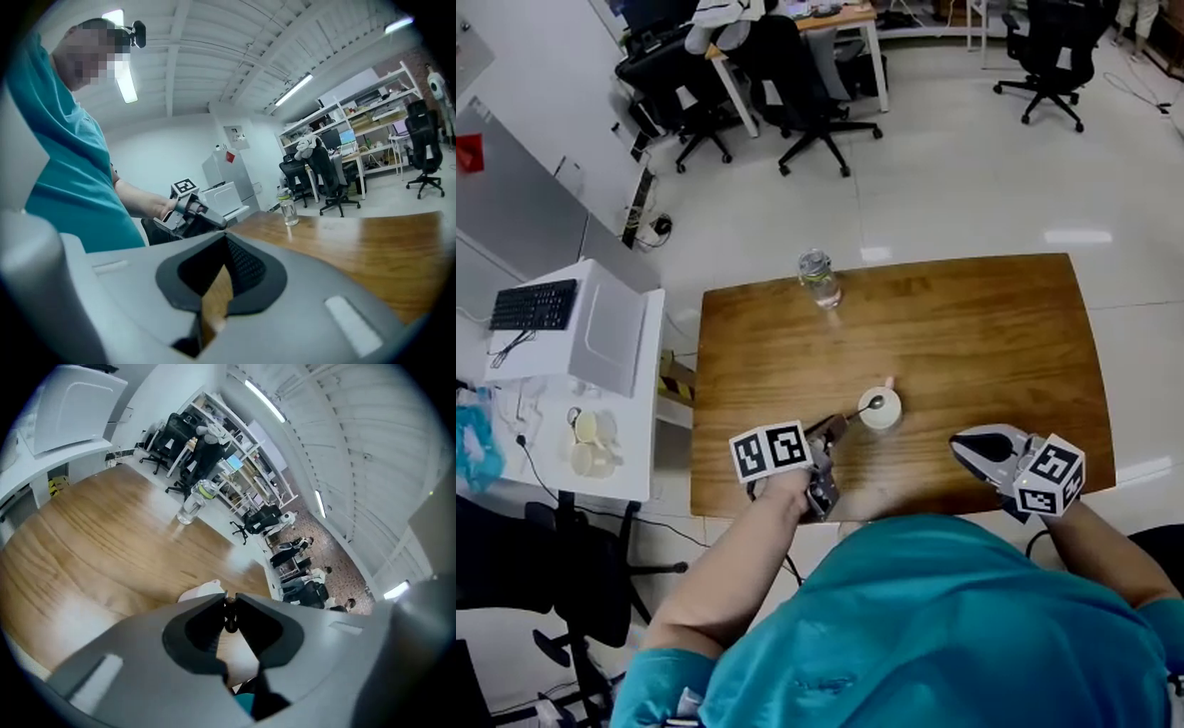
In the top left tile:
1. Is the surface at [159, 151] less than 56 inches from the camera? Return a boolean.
False
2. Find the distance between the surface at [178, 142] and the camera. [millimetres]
Around 2595 millimetres.
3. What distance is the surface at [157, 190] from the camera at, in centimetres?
It's roughly 223.8 centimetres from the lens.
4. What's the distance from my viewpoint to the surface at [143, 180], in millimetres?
Close to 2136 millimetres.
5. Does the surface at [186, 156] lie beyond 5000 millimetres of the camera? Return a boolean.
False
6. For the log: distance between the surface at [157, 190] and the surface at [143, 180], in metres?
approx 0.426 metres
